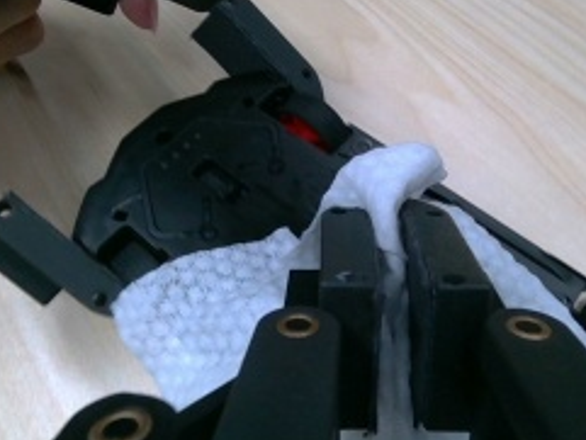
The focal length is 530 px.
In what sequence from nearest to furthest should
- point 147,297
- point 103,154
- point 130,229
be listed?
point 147,297
point 130,229
point 103,154

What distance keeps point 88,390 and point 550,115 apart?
0.16 metres

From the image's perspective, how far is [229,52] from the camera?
0.15 meters

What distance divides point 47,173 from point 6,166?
0.051ft

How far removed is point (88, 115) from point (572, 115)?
0.548ft

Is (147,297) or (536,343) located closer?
(536,343)

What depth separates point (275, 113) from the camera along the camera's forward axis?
0.476 ft

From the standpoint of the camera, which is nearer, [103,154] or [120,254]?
[120,254]

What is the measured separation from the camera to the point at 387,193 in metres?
0.10

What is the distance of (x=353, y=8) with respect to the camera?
205 millimetres

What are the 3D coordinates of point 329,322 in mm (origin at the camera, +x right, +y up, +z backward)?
(5, -13, -69)

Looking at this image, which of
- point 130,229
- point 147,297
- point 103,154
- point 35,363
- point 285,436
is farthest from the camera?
point 103,154

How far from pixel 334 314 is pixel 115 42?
0.17m

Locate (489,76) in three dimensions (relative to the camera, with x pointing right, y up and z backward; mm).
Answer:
(70, 51, -182)

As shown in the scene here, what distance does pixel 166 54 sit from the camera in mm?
202

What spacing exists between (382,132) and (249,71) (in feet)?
0.17

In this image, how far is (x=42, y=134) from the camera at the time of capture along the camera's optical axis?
18.8 cm

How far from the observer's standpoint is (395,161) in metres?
0.10

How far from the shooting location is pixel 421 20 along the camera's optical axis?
7.80 inches

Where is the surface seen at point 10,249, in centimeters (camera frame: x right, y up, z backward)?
(-5.9, -0.6, -11.4)

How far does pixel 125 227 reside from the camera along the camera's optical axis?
4.94 inches

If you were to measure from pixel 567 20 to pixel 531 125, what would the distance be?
56mm
